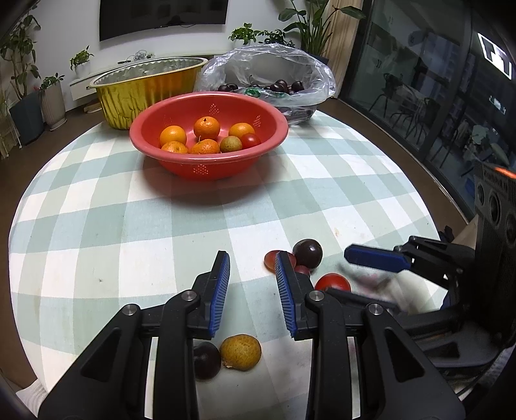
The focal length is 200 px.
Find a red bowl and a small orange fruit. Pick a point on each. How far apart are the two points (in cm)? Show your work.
Red bowl: pixel (230, 108), depth ≈ 29.2 cm
Small orange fruit: pixel (206, 127), depth ≈ 26.1 cm
Offset across the image ≈ 5.4 cm
Depth offset = 29.2 − 26.1 = 3.1 cm
Distance = √(offset across the image² + depth offset²) = √(5.4² + 3.1²) = 6.2 cm
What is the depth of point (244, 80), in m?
0.392
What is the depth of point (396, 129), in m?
1.965
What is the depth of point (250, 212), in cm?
20.7
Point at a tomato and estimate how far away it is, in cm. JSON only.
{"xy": [334, 280], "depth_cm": 14.0}
